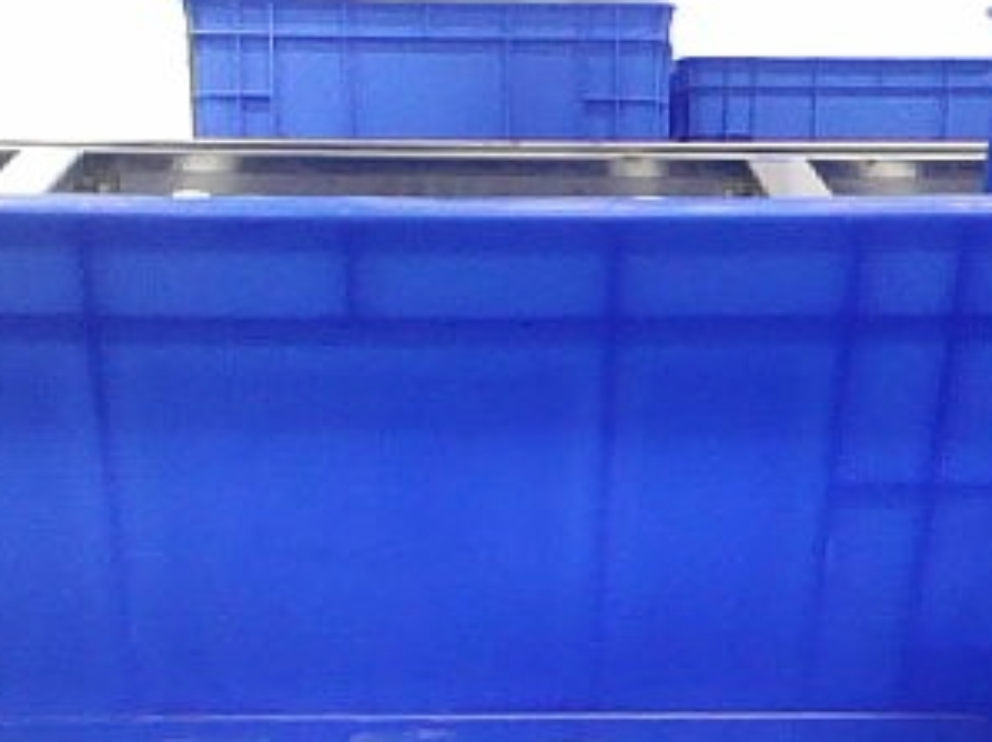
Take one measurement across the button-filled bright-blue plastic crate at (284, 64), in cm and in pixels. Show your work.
Actual span ≈ 41.2 cm
Opposite edges: (190, 67), (666, 74)
Span in pixels = sqrt((666 - 190)^2 + (74 - 67)^2) = 476 px
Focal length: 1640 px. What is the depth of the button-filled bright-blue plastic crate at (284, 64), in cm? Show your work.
Distance = focal length * actual span / span in pixels = 1640 * 41.2 / 476 = 141.9 cm
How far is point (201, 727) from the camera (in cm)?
48.7
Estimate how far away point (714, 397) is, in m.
0.448
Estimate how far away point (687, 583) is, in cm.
47.4
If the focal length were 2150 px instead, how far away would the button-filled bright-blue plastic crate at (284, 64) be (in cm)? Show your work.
Distance = focal length * actual span / span in pixels = 2150 * 41.2 / 476 = 186.1 cm
